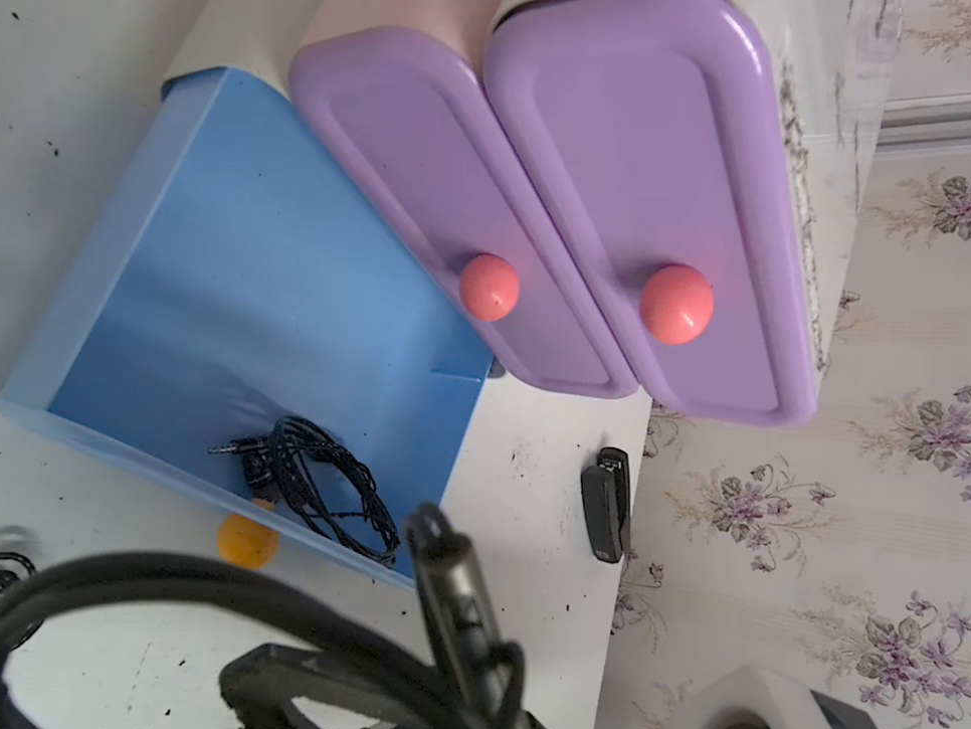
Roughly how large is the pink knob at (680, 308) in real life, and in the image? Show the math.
Actual size ≈ 2.3 cm
Edge pixels: (650, 278), (702, 331)
Size in pixels = √((702 - 650)² + (331 - 278)²) = 74 px
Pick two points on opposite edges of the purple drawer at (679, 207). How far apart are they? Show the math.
Actual size ≈ 7.1 cm
Edge pixels: (557, 227), (791, 190)
Size in pixels = √((791 - 557)² + (227 - 190)²) = 237 px
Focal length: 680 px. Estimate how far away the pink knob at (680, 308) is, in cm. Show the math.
Depth = focal length × actual size / size in pixels = 680 × 2.3 / 74 = 21.1 cm
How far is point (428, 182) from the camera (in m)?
0.232
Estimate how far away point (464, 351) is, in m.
0.383
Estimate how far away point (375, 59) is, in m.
0.193
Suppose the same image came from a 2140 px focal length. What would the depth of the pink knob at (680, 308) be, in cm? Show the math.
Depth = focal length × actual size / size in pixels = 2140 × 2.3 / 74 = 66.5 cm
